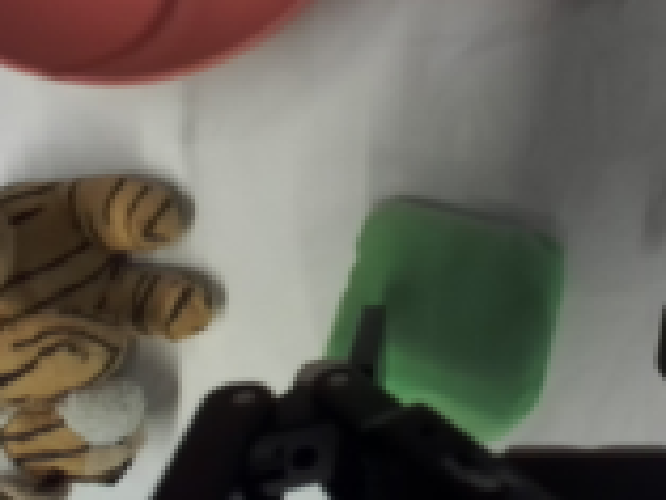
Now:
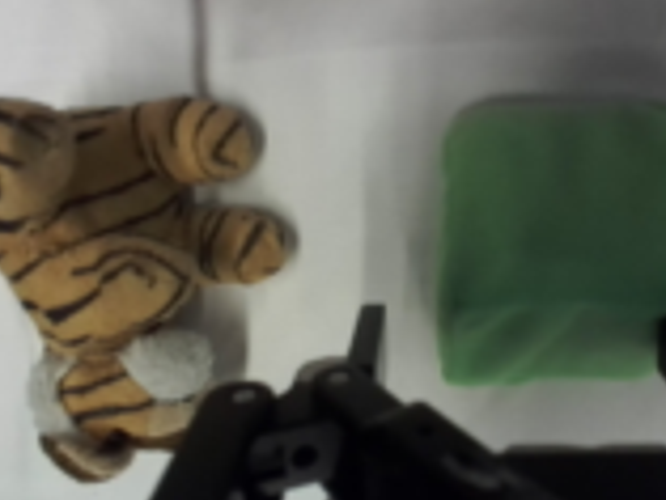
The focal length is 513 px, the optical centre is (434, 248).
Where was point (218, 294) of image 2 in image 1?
[150, 346]
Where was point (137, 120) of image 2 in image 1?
[74, 198]
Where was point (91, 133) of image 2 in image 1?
[30, 213]
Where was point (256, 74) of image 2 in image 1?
[186, 155]
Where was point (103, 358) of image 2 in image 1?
[42, 408]
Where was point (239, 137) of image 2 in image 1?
[169, 215]
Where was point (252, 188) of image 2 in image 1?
[183, 251]
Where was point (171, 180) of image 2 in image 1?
[106, 248]
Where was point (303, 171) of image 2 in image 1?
[229, 241]
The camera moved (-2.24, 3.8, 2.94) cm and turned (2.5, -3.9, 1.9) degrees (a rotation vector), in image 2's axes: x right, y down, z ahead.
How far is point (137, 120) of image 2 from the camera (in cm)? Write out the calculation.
Same point in image 1: (74, 198)
Lens distortion: small
With the camera's turn undone = (74, 198) rotated by (-2.5, 3.9, -1.9) degrees = (124, 233)
Parallax in y = 233 - 120 = 113 px
Pixels from centre = 233 - 248 = -15 px
Depth = (focal length * move down - pixels from centre * move ahead) / parallax = (513 * 3.8 - (-15) * 2.94) / 113 = (1949.4 - (-44.1)) / 113 = 1993.5 / 113 = 17.6 cm
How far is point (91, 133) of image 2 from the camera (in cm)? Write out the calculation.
Same point in image 1: (30, 213)
Lens distortion: small
With the camera's turn undone = (30, 213) rotated by (-2.5, 3.9, -1.9) degrees = (84, 249)
Parallax in y = 249 - 133 = 116 px
Pixels from centre = 249 - 248 = 1 px
Depth = (focal length * move down - pixels from centre * move ahead) / parallax = (513 * 3.8 - 1 * 2.94) / 116 = (1949.4 - 2.94) / 116 = 1946.46 / 116 = 16.8 cm
